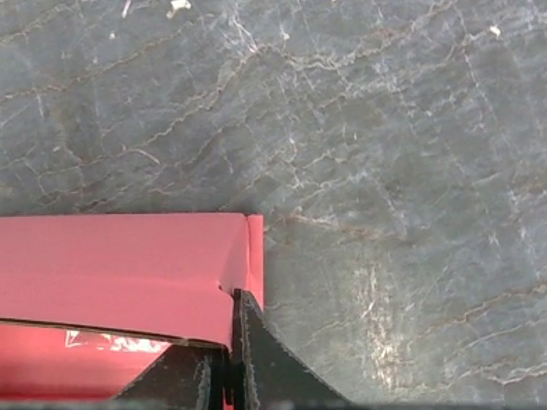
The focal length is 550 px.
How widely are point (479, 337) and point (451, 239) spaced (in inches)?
1.62

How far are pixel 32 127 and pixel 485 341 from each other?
0.210 metres

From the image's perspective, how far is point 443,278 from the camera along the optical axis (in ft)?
0.739

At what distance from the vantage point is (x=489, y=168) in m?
0.228

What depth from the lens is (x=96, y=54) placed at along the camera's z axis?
23.1 centimetres

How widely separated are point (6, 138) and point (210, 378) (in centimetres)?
18.6

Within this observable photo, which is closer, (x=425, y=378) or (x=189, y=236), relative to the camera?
(x=189, y=236)

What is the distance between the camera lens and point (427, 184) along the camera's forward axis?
8.97 inches

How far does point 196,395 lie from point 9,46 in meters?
0.209

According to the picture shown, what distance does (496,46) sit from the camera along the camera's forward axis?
231 millimetres

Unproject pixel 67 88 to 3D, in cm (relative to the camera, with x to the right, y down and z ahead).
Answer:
(-8.8, -5.0, 23.1)

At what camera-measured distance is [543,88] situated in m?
0.230

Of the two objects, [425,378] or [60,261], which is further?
[425,378]

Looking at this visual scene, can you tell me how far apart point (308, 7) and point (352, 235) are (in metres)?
0.096

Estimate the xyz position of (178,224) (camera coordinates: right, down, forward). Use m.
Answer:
(-0.033, 0.007, 0.185)

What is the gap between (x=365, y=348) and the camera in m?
0.224

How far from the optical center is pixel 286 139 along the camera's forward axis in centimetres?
22.9

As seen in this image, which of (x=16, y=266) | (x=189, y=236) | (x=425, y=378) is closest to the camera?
(x=16, y=266)

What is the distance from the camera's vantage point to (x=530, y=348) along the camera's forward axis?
22.3 cm

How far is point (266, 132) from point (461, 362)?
12.3cm

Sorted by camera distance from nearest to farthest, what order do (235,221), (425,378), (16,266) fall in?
(16,266)
(235,221)
(425,378)

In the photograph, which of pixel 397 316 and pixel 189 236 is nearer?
pixel 189 236

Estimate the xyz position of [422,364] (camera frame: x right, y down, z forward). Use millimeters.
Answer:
(61, 66, 223)
